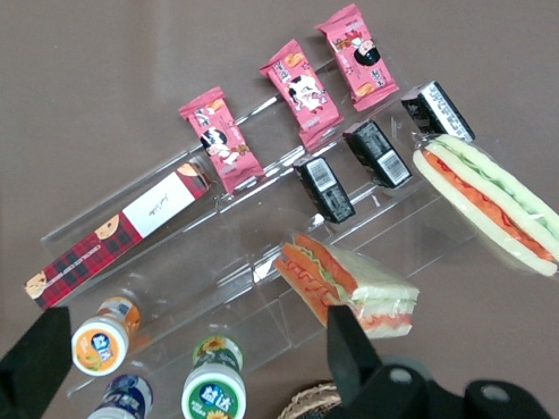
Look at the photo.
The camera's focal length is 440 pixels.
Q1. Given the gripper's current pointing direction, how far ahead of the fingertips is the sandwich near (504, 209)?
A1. 22.1 cm

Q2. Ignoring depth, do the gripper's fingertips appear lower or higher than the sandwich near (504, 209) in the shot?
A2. lower

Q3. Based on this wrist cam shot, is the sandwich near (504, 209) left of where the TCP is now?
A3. no

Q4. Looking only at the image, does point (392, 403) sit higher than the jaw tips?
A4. no

